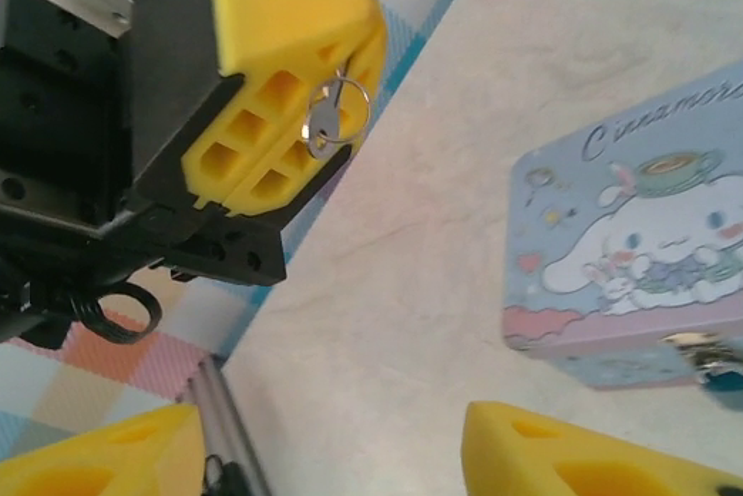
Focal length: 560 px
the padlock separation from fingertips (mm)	238
